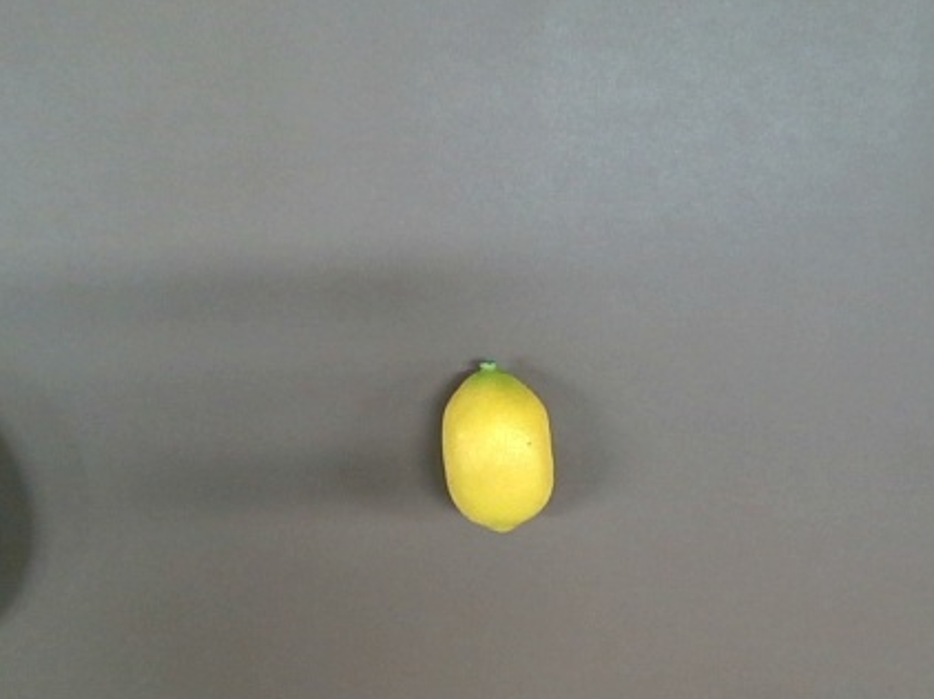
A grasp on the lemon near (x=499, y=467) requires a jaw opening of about 5.8 centimeters.
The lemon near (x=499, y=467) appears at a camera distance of 44.7 centimeters.
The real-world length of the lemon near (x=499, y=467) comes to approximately 8.9 centimeters.
